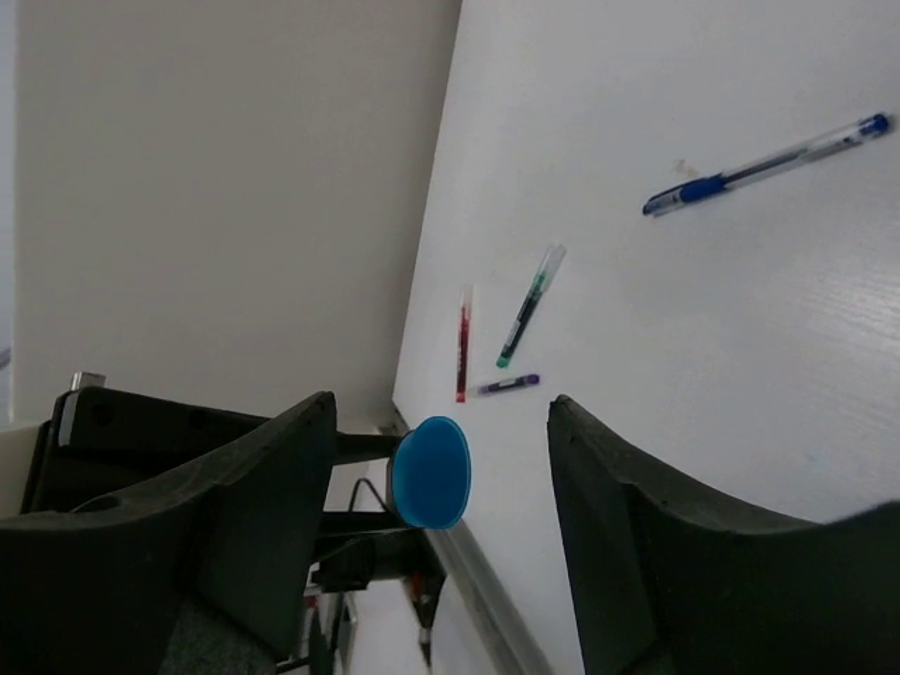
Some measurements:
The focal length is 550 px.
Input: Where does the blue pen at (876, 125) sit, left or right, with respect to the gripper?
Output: Easy: right.
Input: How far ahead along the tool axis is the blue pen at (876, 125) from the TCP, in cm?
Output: Something like 14.1 cm.
